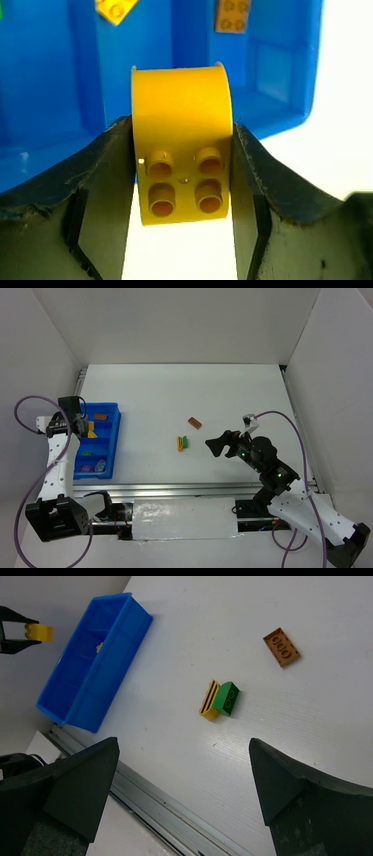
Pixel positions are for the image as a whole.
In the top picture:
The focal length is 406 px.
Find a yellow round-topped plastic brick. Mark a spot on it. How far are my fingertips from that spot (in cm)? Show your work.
Where the fingertips would meet: at (182, 130), depth ≈ 14.9 cm
Yellow round-topped plastic brick: at (180, 104), depth ≈ 12.6 cm
Ahead = object depth − fingertip depth = 12.6 − 14.9 = -2.3 cm
Right of the fingertips ≈ 0.0 cm
Down from the fingertips ≈ -1.1 cm
Total distance = √(ahead² + right² + down²) = √((-2.3)² + 0.0² + (-1.1)²) = 2.5 cm
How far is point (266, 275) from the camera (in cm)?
6.5
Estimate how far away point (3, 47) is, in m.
0.27
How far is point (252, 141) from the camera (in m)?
0.12
